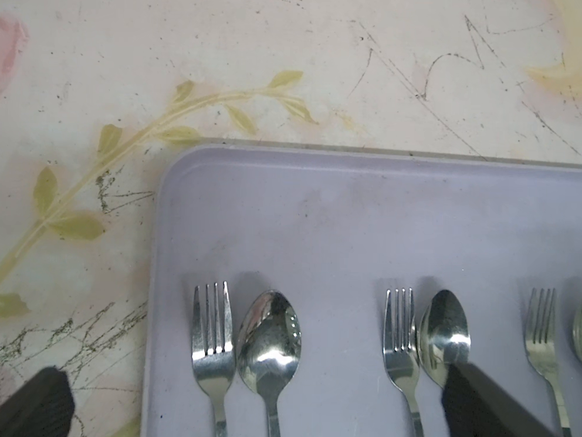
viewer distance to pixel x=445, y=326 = 0.261 meters
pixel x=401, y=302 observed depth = 0.272 meters
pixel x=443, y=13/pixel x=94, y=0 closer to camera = pixel x=94, y=0
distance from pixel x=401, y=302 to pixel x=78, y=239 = 0.202 meters
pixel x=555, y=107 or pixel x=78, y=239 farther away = pixel x=555, y=107
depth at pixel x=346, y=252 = 0.268 meters
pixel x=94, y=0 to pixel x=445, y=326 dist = 0.307 meters
